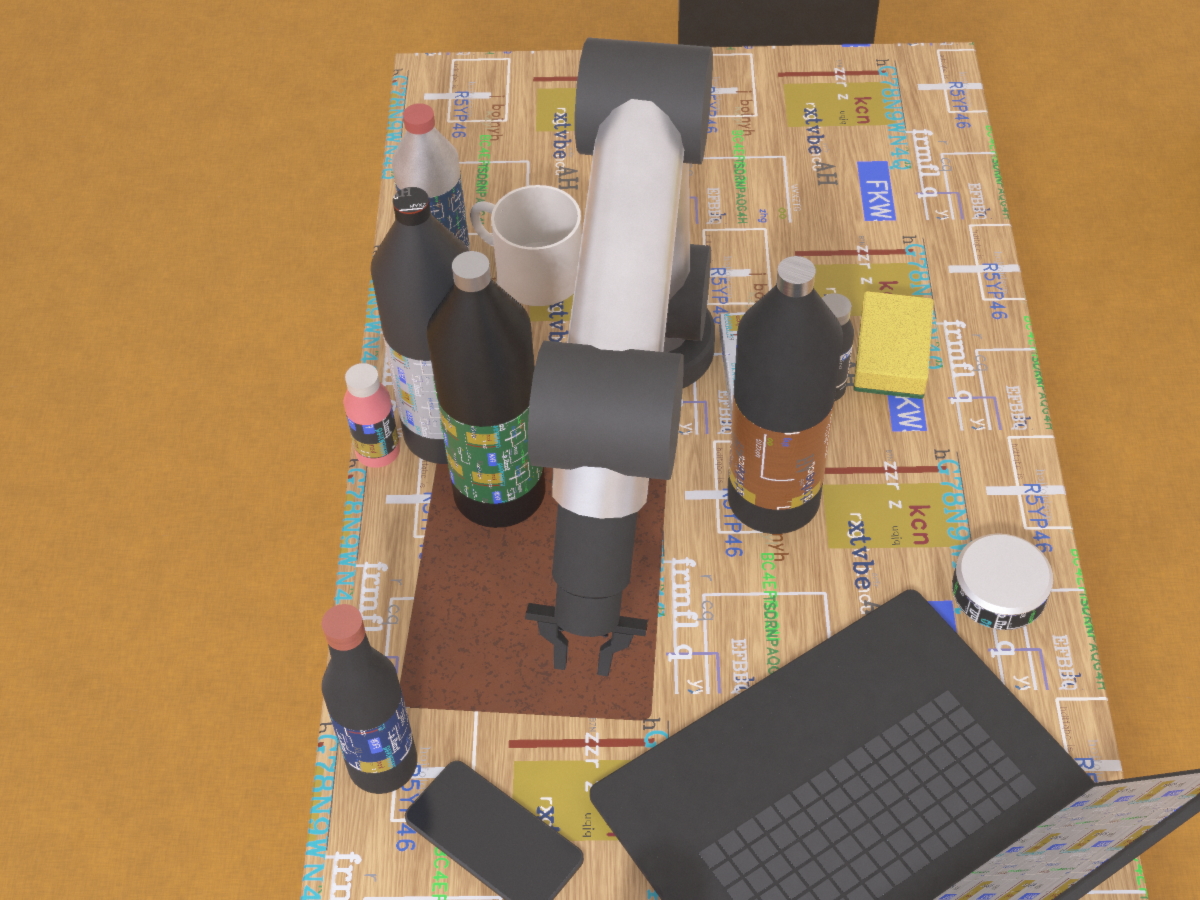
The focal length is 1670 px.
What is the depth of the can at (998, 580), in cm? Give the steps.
True span ≈ 8.4 cm
Edges: (954, 570), (1049, 593)
Span in pixels = sqrt((1049 - 954)^2 + (593 - 570)^2) = 98 px
Distance = focal length * true span / span in pixels = 1670 * 8.4 / 98 = 143.1 cm
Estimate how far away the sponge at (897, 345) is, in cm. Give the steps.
True span ≈ 7.0 cm
Edges: (858, 341), (929, 349)
Span in pixels = sqrt((929 - 858)^2 + (349 - 341)^2) = 71 px
Distance = focal length * true span / span in pixels = 1670 * 7.0 / 71 = 164.6 cm
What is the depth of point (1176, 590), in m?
2.28
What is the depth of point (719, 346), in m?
1.69
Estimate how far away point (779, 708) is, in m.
1.43
